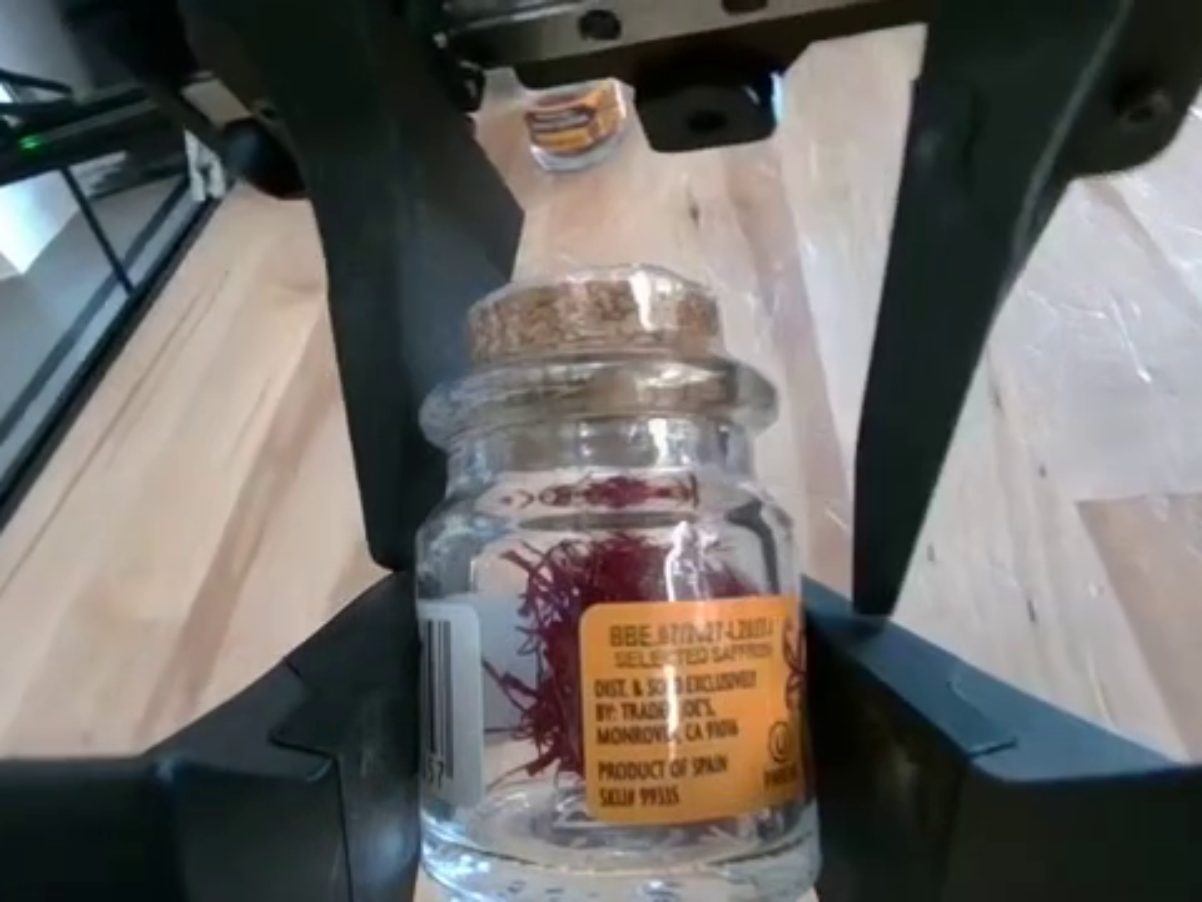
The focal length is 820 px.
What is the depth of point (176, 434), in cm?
29.1
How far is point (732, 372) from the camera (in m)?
0.082
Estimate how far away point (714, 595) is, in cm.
7.1
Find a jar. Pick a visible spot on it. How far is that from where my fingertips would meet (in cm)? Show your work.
Where the fingertips would meet: at (600, 596), depth ≈ 10.9 cm
Jar: at (614, 642), depth ≈ 6.9 cm
Ahead = object depth − fingertip depth = 6.9 − 10.9 = -4.0 cm
Right of the fingertips ≈ -0.3 cm
Down from the fingertips ≈ -0.3 cm
Total distance = √(ahead² + right² + down²) = √((-4.0)² + (-0.3)² + (-0.3)²) = 4.0 cm
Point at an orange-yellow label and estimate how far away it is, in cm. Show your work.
Location: (692, 662)
Opposite edges: (689, 602), (698, 818)
Apparent size = √((698 − 689)² + (818 − 602)²) = 216 px
True size ≈ 1.8 cm
Depth = focal length × true size ÷ apparent size = 820 × 1.8 ÷ 216 = 6.8 cm
